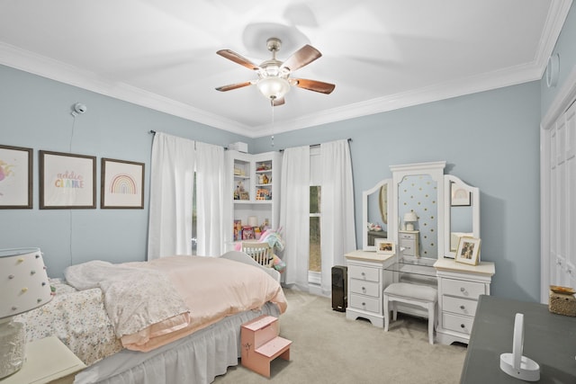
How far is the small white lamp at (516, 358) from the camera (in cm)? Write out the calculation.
Endpoints: (516, 313), (537, 381)
Physical size ~ 22.0 cm
Apparent size = sqrt((537 - 516)**2 + (381 - 313)**2) = 71 px
Focal length ~ 280 px
Distance from the camera = focal length * physical size / apparent size = 280 * 22.0 / 71 = 86.8 cm
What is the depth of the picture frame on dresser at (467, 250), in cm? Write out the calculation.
Endpoints: (467, 236), (467, 264)
Physical size ~ 29.5 cm
Apparent size = 264 - 236 = 28 px
Distance from the camera = focal length * physical size / apparent size = 280 * 29.5 / 28 = 295.0 cm
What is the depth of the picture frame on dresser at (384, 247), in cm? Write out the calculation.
Endpoints: (375, 246), (395, 246)
Physical size ~ 25.0 cm
Apparent size = 395 - 375 = 20 px
Distance from the camera = focal length * physical size / apparent size = 280 * 25.0 / 20 = 350.0 cm
